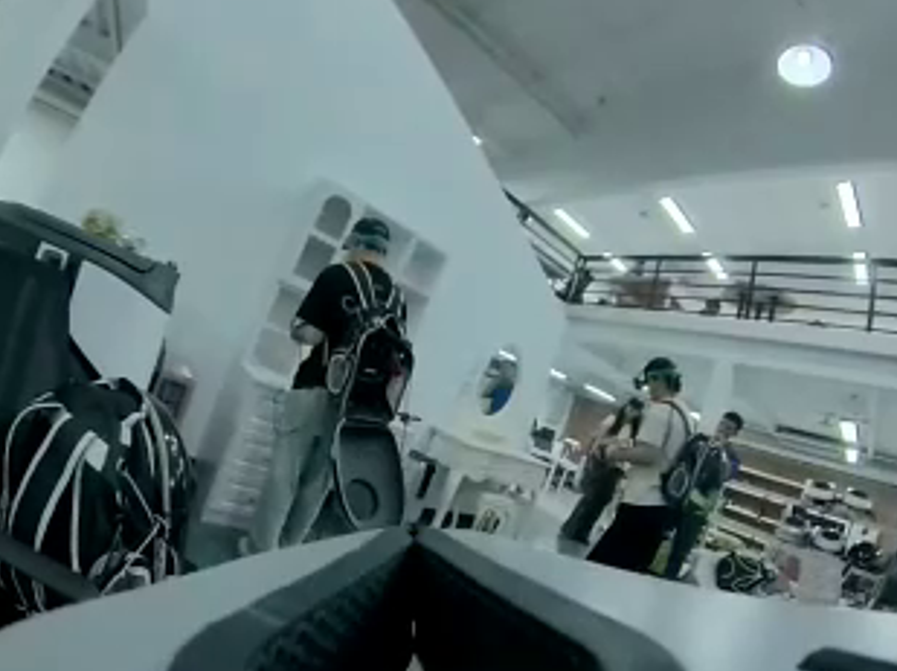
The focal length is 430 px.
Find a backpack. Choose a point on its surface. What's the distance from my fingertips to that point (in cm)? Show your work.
Where the fingertips would meet: at (436, 514), depth ≈ 11.0 cm
Backpack: at (370, 367), depth ≈ 165.9 cm
Forward = object depth - fingertip depth = 165.9 - 11.0 = 154.9 cm
Right of the fingertips ≈ -14.6 cm
Down from the fingertips ≈ 15.1 cm
Distance = √(forward² + right² + down²) = √(154.9² + (-14.6)² + 15.1²) = 156.3 cm
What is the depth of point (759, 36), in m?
3.573
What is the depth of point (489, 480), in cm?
309.5
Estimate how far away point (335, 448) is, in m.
1.560
